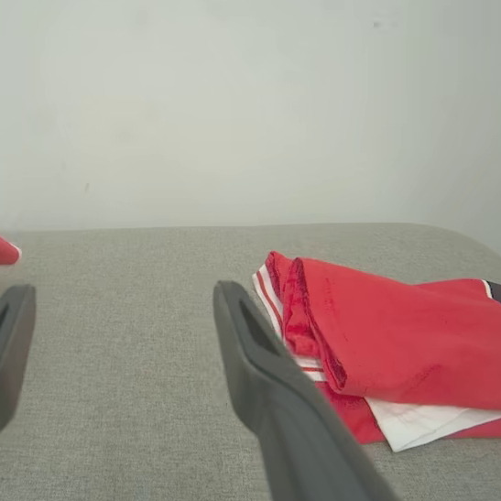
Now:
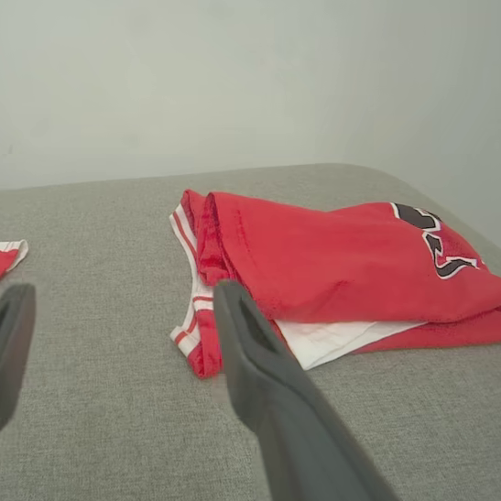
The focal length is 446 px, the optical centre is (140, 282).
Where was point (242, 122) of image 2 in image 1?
[319, 175]
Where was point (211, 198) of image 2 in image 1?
[298, 262]
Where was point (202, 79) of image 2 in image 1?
[283, 133]
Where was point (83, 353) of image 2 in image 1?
[172, 411]
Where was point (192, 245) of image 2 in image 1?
[277, 309]
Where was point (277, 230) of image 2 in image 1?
[367, 302]
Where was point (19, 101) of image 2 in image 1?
[104, 146]
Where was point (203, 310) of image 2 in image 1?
hidden
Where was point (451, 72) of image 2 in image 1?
out of view
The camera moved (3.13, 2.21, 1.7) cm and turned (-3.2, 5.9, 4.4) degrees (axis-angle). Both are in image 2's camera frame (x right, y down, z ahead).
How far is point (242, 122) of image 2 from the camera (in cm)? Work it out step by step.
Same point in image 1: (319, 175)
Lens distortion: small
Without the rotation = (319, 175) rotated by (3.2, -5.9, -4.4) degrees = (261, 141)
Disparity in x = 261 - 242 = 19 px
Pixels from centre = 261 - 140 = 121 px
Depth = (focal length × move right - pixels from centre × move ahead) / disparity = (446 × 3.13 - 121 × 1.7) / 19 = (1395.98 - 205.7) / 19 = 1190.28 / 19 = 62.6 cm
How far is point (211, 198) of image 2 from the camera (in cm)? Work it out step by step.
Same point in image 1: (298, 262)
Lens distortion: small
Without the rotation = (298, 262) rotated by (3.2, -5.9, -4.4) degrees = (246, 228)
Disparity in x = 246 - 211 = 35 px
Pixels from centre = 246 - 140 = 106 px
Depth = (focal length × move right - pixels from centre × move ahead) / disparity = (446 × 3.13 - 106 × 1.7) / 35 = (1395.98 - 180.2) / 35 = 1215.78 / 35 = 34.7 cm
